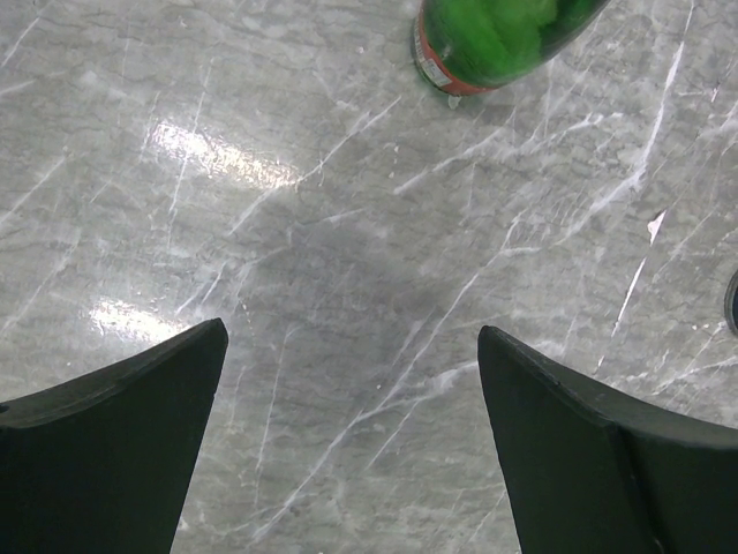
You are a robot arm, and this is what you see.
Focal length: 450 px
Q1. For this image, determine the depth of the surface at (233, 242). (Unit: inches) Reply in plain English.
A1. The surface at (233, 242) sits about 10 inches away.

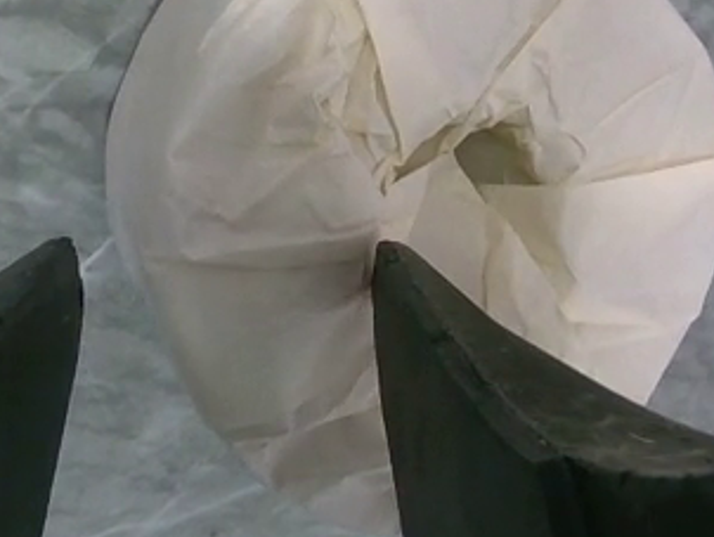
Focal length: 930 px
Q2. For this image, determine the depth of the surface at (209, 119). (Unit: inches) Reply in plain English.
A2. The surface at (209, 119) sits about 5 inches away.

